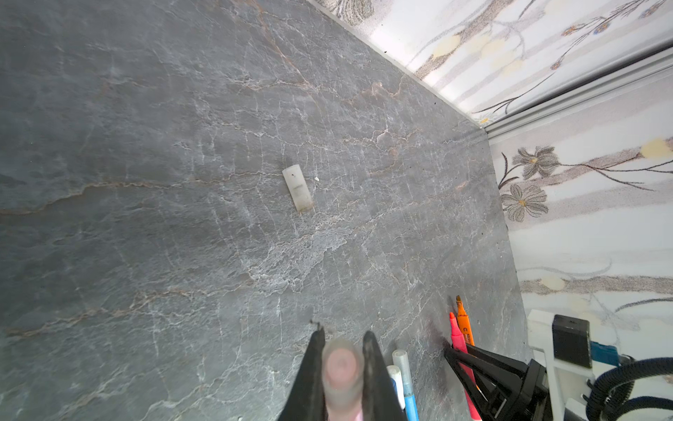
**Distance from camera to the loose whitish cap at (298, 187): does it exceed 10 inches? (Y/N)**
N

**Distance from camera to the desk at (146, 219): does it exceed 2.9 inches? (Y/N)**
Y

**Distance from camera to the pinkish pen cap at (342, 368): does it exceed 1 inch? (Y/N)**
Y

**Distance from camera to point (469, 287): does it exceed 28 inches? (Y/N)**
N

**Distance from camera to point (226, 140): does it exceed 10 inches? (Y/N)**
N

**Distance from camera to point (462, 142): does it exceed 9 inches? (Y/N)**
Y

